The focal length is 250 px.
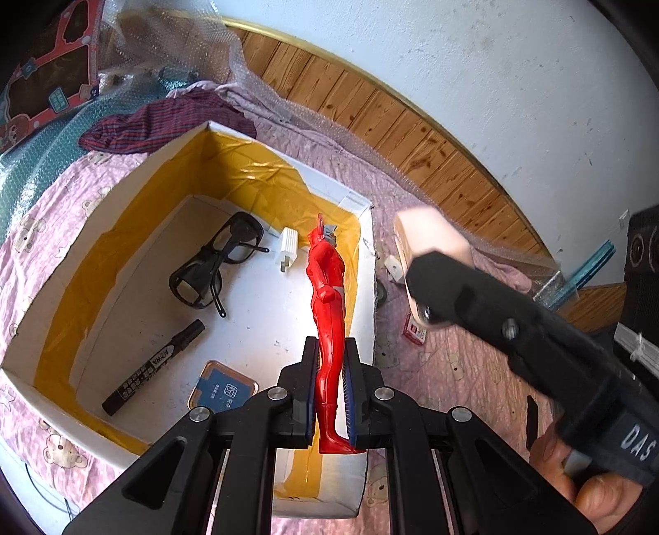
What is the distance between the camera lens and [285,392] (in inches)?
3.05

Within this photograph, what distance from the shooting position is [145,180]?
0.556 ft

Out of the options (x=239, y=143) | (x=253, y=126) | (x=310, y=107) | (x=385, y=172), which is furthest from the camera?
(x=385, y=172)

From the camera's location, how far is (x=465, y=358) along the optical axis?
0.435 m

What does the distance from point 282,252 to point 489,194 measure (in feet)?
2.337

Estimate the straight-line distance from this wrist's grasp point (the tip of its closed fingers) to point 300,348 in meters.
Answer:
0.158

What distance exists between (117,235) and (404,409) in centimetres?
23.9

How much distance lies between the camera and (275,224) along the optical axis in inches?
13.20

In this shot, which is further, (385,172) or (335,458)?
(385,172)

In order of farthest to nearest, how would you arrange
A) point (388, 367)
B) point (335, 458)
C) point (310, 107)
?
point (310, 107) → point (388, 367) → point (335, 458)

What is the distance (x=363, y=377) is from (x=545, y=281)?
1.240 m

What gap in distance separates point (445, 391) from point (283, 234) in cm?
35.1

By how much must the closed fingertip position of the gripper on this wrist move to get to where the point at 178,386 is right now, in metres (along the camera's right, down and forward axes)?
(-0.140, 0.065, 0.059)

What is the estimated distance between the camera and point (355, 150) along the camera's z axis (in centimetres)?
62.8

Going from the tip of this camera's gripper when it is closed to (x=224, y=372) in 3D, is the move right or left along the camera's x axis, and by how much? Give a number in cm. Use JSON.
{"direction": "left", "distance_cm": 8.2}

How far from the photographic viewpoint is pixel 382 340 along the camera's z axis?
350mm

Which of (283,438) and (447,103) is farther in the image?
(447,103)

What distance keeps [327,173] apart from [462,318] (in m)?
0.526

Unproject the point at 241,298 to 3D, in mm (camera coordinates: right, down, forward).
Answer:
(-99, 22, 275)

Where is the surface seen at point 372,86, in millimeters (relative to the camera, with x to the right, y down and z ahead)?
(109, -479, 490)

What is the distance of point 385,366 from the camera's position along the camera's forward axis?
0.327m

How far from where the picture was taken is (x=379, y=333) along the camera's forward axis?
0.353 m

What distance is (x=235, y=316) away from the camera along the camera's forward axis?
26.0 cm

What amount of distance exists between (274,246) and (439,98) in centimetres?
57.2

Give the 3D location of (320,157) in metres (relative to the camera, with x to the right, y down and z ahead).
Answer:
(-0.022, -0.292, 0.559)

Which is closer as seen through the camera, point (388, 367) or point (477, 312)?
point (477, 312)

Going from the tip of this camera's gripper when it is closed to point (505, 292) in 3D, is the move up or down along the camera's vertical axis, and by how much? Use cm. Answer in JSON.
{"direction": "up", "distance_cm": 3.1}
